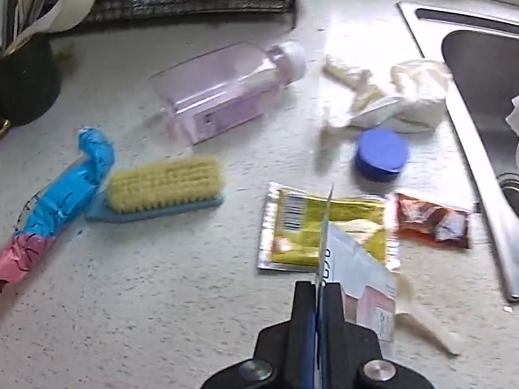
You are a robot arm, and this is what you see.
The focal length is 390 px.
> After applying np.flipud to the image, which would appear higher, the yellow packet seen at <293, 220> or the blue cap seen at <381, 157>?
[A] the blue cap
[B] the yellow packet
B
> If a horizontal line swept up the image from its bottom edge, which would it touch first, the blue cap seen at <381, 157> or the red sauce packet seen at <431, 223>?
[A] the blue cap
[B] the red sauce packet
B
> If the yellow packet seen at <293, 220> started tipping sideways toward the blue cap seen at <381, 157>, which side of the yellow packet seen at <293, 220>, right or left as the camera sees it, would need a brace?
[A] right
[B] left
A
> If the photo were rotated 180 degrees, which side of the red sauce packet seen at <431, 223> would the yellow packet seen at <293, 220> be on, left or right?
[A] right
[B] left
A
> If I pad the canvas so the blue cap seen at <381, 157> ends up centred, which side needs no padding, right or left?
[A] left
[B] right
A
